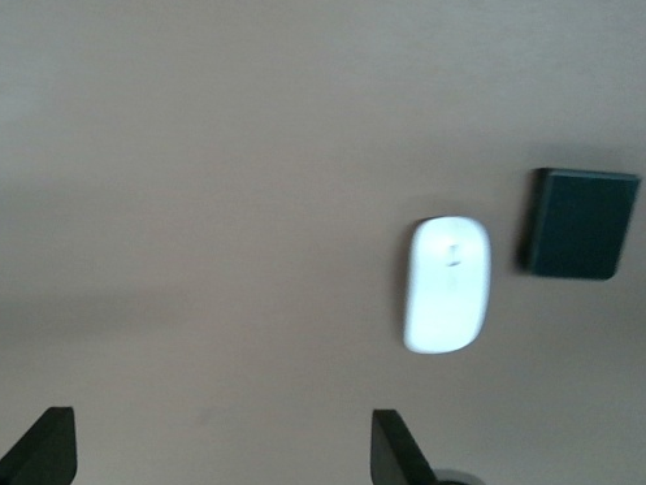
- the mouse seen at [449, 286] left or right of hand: Right.
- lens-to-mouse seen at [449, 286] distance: 15.1 inches.
